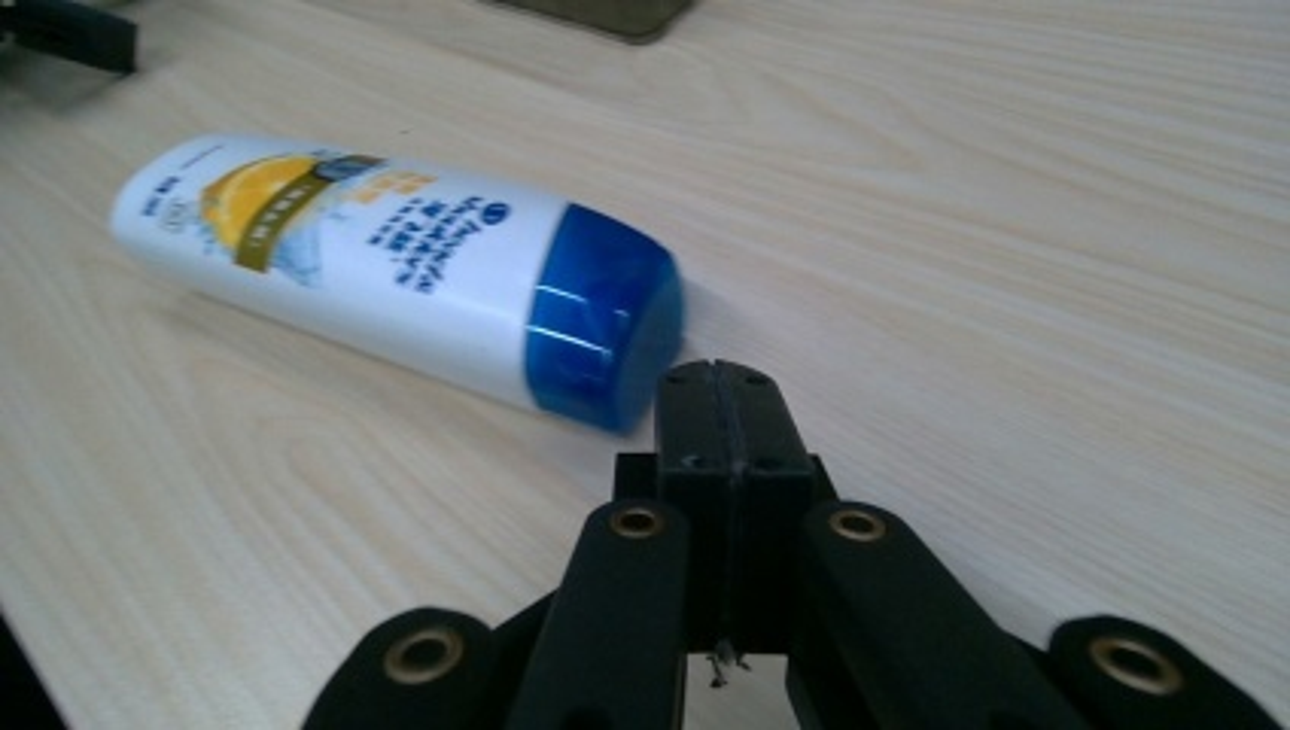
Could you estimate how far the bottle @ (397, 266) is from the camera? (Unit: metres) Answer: About 0.156 m.
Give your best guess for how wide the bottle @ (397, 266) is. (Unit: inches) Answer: Close to 2.1 in.
